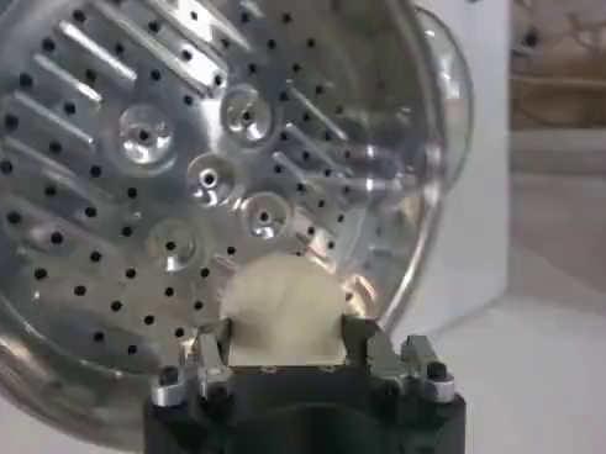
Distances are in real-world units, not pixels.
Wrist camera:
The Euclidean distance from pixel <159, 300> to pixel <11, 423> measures 239 mm.
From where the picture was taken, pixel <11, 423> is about 349 mm away.
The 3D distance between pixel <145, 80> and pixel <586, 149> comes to 1337 mm.
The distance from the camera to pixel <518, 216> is 1151 mm.
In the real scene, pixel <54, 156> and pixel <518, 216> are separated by 1187 mm, point to point.
